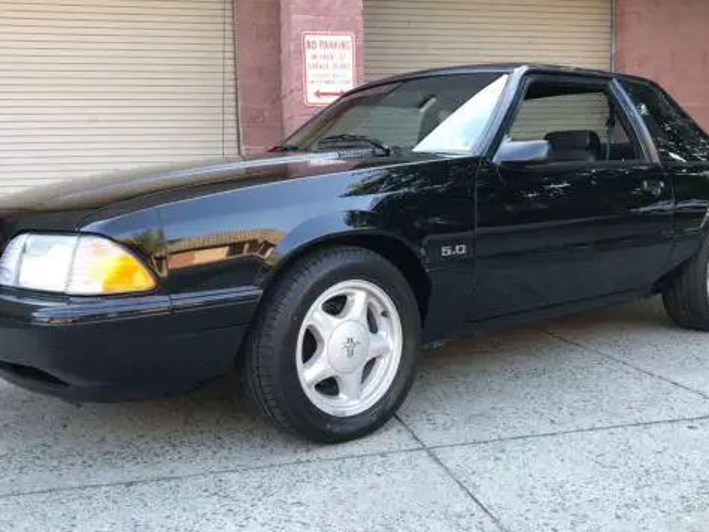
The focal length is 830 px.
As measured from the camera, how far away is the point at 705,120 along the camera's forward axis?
10.6 m

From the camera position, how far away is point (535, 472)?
3052 millimetres

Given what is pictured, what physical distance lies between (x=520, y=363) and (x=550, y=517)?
1.94 metres

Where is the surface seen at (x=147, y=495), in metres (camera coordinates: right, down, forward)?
(-0.73, 0.80, 2.91)

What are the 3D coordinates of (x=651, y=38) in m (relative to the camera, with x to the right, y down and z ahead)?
(3.69, -2.83, 10.43)

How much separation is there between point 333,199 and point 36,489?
59.6 inches

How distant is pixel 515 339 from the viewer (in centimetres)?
513

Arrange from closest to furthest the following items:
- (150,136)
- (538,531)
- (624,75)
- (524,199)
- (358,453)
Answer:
(538,531) → (358,453) → (524,199) → (624,75) → (150,136)

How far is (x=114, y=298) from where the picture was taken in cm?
280

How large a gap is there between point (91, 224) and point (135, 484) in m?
0.95

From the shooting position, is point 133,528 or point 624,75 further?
point 624,75

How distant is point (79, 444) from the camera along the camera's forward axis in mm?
3412

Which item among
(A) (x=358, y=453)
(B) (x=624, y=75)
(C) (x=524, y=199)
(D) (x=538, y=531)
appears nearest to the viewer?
(D) (x=538, y=531)

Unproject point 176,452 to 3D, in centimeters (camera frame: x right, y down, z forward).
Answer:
(-71, 74, 331)

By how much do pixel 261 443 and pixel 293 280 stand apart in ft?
2.38

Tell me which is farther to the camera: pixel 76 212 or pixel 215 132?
pixel 215 132

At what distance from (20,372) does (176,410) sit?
3.01 ft

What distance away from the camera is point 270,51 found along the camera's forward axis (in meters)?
9.11

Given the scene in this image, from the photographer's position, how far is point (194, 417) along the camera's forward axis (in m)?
3.71

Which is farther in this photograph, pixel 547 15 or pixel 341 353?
pixel 547 15

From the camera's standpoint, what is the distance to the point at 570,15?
33.9 ft

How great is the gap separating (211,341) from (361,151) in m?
1.31

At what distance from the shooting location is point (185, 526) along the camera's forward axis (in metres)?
2.66
